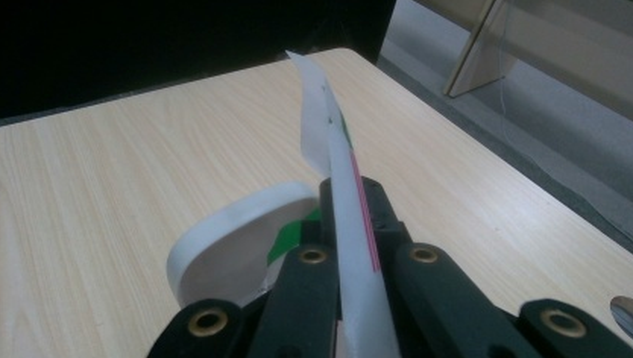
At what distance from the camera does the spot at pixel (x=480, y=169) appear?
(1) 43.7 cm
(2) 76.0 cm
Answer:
(1) 43.7 cm
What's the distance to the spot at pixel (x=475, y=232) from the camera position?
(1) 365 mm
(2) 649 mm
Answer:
(1) 365 mm
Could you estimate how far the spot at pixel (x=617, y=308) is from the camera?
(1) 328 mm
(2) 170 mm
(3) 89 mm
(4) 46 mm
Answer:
(1) 328 mm
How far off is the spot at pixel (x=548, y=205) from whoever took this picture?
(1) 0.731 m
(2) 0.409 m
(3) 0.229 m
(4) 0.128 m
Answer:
(2) 0.409 m
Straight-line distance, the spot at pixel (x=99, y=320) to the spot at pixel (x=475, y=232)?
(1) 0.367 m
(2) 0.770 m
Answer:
(1) 0.367 m
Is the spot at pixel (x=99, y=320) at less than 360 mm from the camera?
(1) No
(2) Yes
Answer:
(2) Yes
